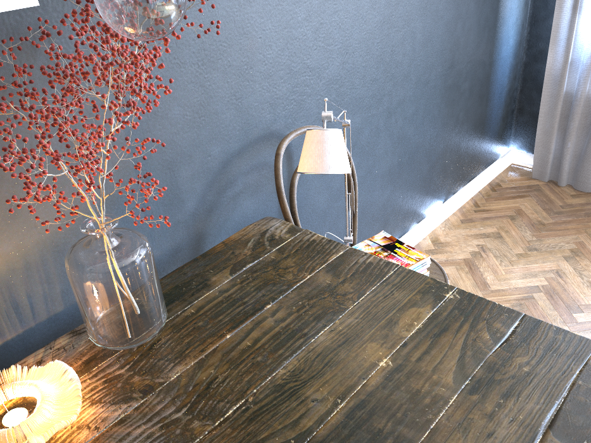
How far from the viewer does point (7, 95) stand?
1190 millimetres

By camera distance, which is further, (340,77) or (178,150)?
(340,77)

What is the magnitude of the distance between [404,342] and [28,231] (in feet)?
2.93

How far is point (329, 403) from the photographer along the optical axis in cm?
108

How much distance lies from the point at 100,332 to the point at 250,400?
0.36 m

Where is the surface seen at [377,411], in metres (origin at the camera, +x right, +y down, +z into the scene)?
(0.16, 0.36, 1.05)

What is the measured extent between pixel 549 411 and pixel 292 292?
0.62 m

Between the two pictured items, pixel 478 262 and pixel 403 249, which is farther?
pixel 478 262

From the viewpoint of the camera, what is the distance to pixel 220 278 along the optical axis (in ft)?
4.79

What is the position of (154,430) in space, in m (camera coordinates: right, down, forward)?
(-0.27, 0.39, 1.05)

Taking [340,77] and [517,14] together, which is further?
[517,14]

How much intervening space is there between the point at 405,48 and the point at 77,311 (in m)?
1.61

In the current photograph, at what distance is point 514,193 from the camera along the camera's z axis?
3.22m

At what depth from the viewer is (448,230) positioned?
2939 mm

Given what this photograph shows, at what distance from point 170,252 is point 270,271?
36cm

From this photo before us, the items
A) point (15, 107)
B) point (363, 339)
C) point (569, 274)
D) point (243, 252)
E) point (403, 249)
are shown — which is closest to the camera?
point (15, 107)

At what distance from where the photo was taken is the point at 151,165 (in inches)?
59.7

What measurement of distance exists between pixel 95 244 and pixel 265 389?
46 centimetres

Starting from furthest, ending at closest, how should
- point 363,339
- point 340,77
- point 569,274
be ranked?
point 569,274, point 340,77, point 363,339

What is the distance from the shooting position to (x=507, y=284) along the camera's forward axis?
2510mm

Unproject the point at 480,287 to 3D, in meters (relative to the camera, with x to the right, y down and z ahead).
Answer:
(0.83, 0.30, 2.50)

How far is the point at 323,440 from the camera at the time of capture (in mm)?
1003

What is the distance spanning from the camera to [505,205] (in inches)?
123
